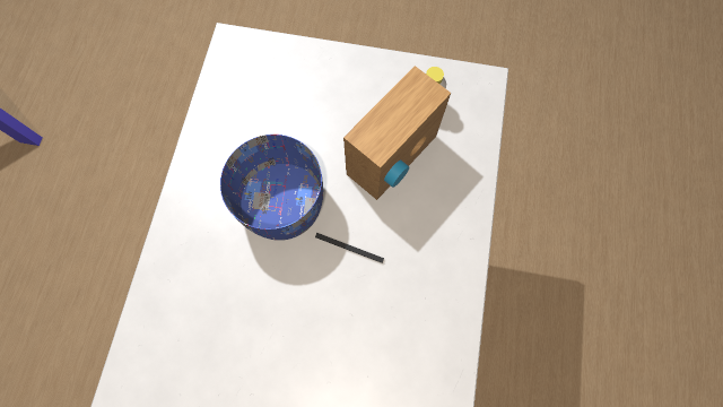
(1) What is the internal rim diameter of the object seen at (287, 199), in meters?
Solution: 0.157 m.
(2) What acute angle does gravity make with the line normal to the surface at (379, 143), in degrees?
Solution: 0 degrees.
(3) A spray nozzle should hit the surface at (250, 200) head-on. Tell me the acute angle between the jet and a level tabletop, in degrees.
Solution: 90 degrees.
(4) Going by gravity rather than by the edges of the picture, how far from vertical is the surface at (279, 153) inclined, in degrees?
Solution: 6 degrees.
